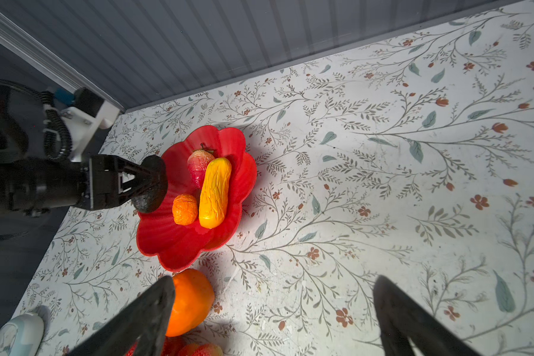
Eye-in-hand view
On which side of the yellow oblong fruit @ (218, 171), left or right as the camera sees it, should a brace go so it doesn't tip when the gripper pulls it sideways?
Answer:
right
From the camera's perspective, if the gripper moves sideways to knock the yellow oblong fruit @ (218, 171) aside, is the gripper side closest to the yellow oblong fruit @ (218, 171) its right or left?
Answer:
left
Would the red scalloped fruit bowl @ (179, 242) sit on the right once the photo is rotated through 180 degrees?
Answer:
yes
